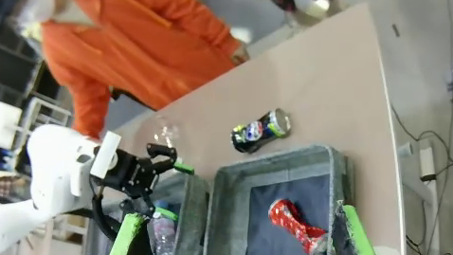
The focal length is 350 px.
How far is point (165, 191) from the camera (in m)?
0.93
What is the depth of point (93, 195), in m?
0.61
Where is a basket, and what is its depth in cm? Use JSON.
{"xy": [226, 218], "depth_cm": 72.8}
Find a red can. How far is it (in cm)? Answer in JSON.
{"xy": [297, 226], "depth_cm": 58.5}
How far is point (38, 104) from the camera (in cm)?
508.5
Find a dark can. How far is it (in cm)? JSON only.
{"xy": [261, 129], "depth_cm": 73.4}
